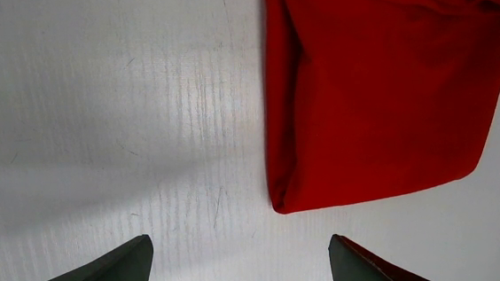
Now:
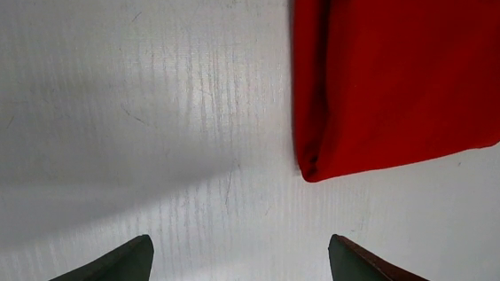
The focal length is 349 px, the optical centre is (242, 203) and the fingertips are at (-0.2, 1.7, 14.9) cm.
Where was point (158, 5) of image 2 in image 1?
[150, 50]
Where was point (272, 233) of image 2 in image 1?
[259, 253]
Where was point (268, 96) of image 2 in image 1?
[252, 129]
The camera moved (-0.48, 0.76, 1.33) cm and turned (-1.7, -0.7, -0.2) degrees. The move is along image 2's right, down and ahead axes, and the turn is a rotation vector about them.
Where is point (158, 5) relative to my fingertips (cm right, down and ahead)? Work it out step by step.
In image 1: (150, 50)
Lens distortion: small
Without the rotation = (150, 50) rotated by (1.7, 0.7, 0.2) degrees = (154, 38)
Disparity in y = 38 − 5 = 33 px
Pixels from centre = 38 − 203 = -165 px
Depth = (focal length × move down − pixels from centre × move ahead) / disparity = (349 × 0.76 − (-165) × 1.33) / 33 = (265.24 − (-219.45)) / 33 = 484.69 / 33 = 14.7 cm
Right of the camera = (x − centre x) × depth / focal length = (158 − 242) × 14.7 / 349 = -3.5 cm
Down from the camera = (y − centre y) × depth / focal length = (5 − 203) × 14.7 / 349 = -8.3 cm
From the fingertips = (right, down, depth) − fingertips = (-3.5, -8.3, 14.7) − (-0.2, 1.7, 14.9) = (-3.3, -10.0, -0.2) cm
Between the fingers? no
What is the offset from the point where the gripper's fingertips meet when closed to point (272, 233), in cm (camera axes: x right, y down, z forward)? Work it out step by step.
In image 1: (259, 253)
Lens distortion: small
Without the rotation = (259, 253) rotated by (1.7, 0.7, 0.2) degrees = (263, 243)
Disparity in y = 243 − 233 = 10 px
Pixels from centre = 243 − 203 = 40 px
Depth = (focal length × move down − pixels from centre × move ahead) / disparity = (349 × 0.76 − 40 × 1.33) / 10 = (265.24 − 53.2) / 10 = 212.04 / 10 = 21.2 cm
Right of the camera = (x − centre x) × depth / focal length = (272 − 242) × 21.2 / 349 = 1.8 cm
Down from the camera = (y − centre y) × depth / focal length = (233 − 203) × 21.2 / 349 = 1.8 cm
From the fingertips = (right, down, depth) − fingertips = (1.8, 1.8, 21.2) − (-0.2, 1.7, 14.9) = (2.0, 0.1, 6.3) cm
Between the fingers? no
